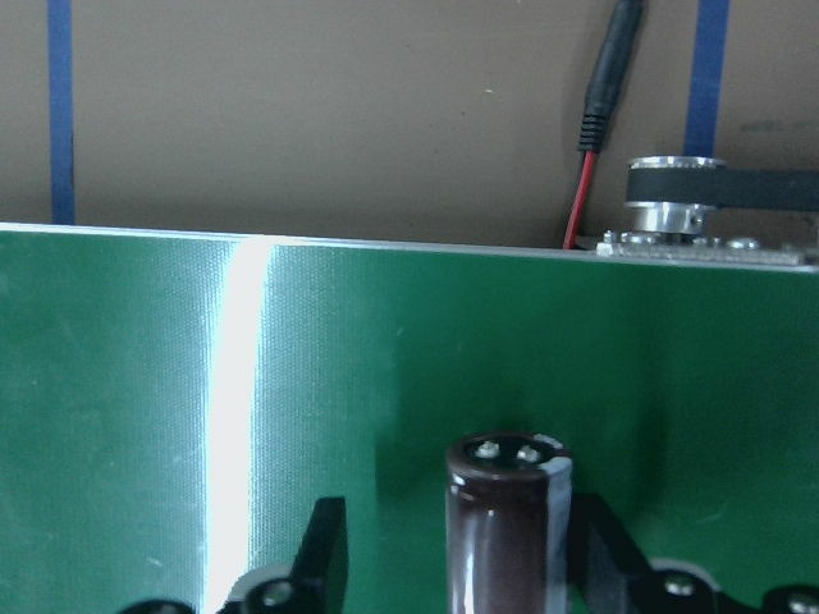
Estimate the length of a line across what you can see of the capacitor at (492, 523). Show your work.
Physical size ≈ 2.8 cm
Edges: (447, 523), (567, 523)
Apparent size = 567 − 447 = 120 px
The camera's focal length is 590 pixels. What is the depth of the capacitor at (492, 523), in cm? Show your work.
Distance from the camera = focal length × physical size ÷ apparent size = 590 × 2.8 ÷ 120 = 13.8 cm
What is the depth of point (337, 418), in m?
0.165
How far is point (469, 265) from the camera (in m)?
0.153
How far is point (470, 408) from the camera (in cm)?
15.9
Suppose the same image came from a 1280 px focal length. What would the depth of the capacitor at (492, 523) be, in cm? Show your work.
Distance from the camera = focal length × physical size ÷ apparent size = 1280 × 2.8 ÷ 120 = 29.9 cm
